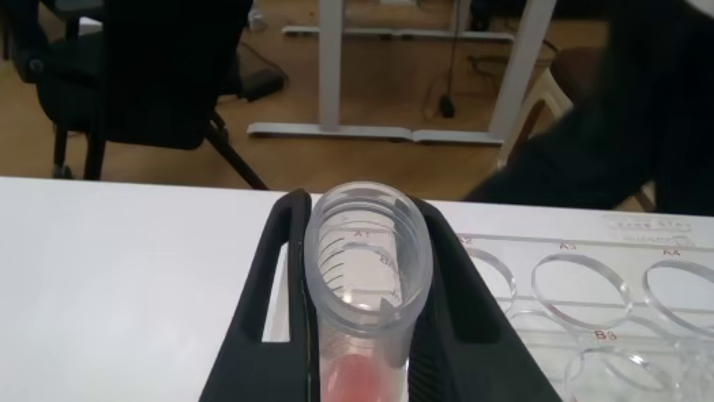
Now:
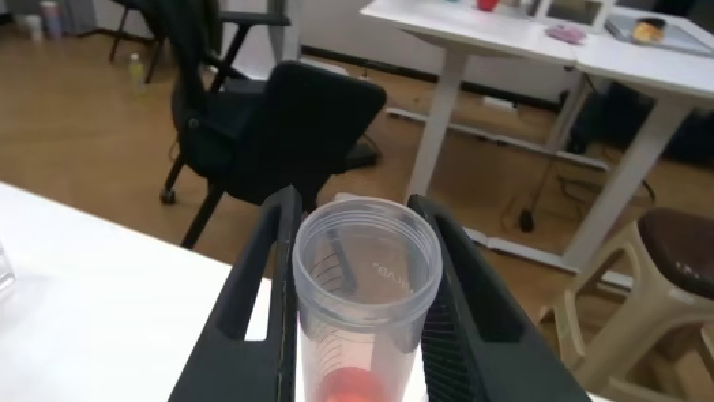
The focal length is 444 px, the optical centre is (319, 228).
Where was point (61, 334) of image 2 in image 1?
out of view
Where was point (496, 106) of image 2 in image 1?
[394, 2]
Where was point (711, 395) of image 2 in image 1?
hidden
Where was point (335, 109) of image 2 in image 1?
[200, 9]
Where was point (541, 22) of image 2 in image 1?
out of view
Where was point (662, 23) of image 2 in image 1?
out of view
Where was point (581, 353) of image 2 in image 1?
hidden
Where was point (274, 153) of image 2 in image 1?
[146, 78]
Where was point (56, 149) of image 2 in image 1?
out of view
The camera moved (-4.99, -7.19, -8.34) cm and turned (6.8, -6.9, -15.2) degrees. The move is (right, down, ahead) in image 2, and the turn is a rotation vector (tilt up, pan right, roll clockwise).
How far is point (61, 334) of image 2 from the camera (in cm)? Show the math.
Match in image 1: out of view, so can't triangulate
Depth by eye: about 33.3 cm
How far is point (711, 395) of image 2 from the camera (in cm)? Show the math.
Match in image 1: hidden, so can't triangulate
Depth by eye: about 119.6 cm
